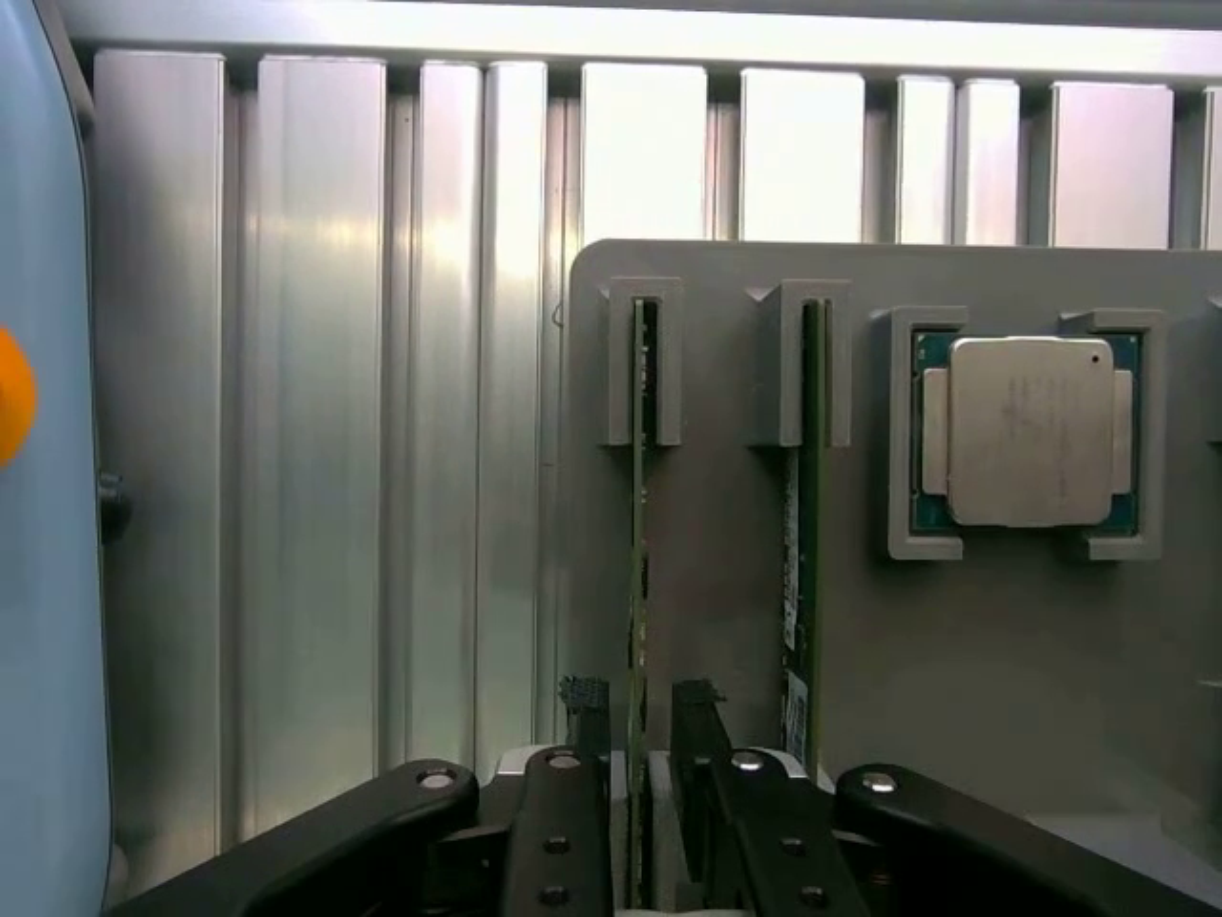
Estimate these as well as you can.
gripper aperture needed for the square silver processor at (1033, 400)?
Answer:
Just about 38 mm.
